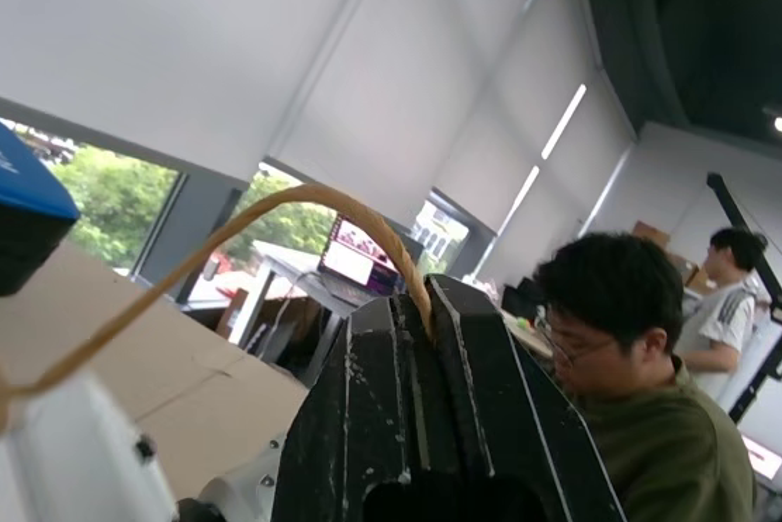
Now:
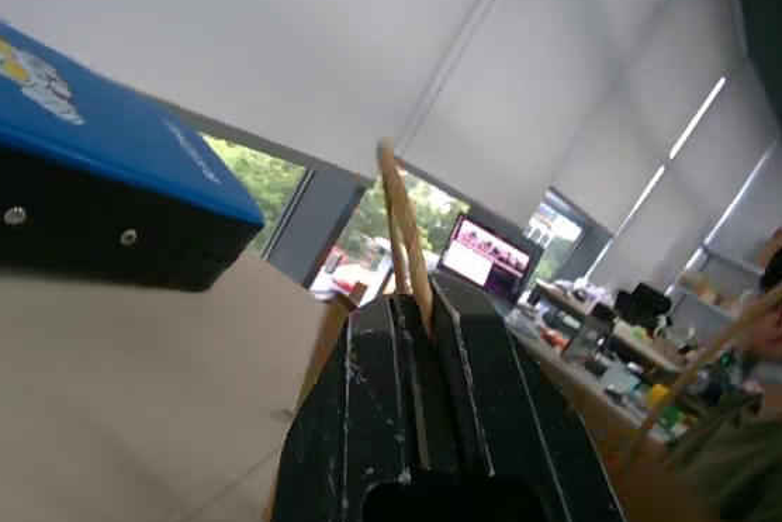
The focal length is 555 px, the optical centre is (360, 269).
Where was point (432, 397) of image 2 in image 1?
on the gripper
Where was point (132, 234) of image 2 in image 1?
out of view
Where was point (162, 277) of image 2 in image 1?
out of view
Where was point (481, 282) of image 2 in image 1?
[363, 282]
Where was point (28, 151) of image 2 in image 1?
out of view
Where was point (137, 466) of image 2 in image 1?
out of view
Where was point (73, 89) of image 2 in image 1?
out of view
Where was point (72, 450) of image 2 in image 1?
out of view
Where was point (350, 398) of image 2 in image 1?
on the gripper
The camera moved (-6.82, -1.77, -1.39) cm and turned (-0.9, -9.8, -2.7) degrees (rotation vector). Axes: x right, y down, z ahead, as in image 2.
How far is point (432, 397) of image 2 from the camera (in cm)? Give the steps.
Match in image 1: it moves with the camera, so can't triangulate
Estimated depth ~ 6.6 cm
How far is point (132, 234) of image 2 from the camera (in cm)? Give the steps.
Match in image 1: out of view, so can't triangulate
Estimated depth ~ 42.1 cm
